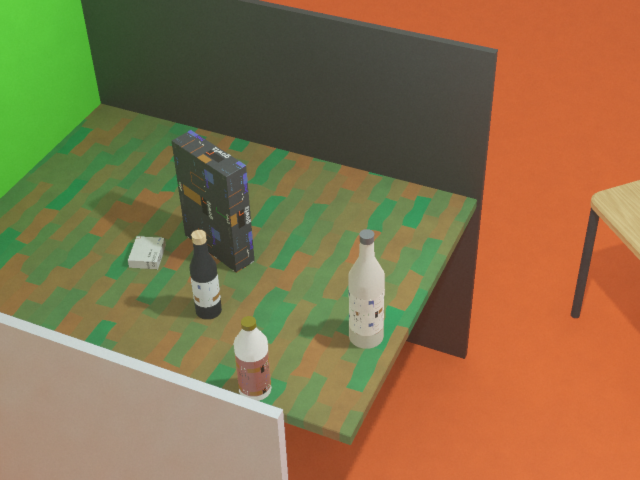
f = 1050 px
I want to know how far the point at <370, 261> is from the camera.
1: 2.17 m
2: 4.62 m
=> 1
distance camera the point at <213, 205>
1: 1.48 m
2: 0.91 m
3: 2.42 m
=> 3
does the point at <243, 359> sit further than 5 m away from the lens
1: No
2: Yes
=> 1
How far do you reckon the bottle at <366, 296> is from the box at <147, 252>?
1: 0.61 m
2: 0.17 m
3: 0.26 m
4: 0.40 m
=> 1
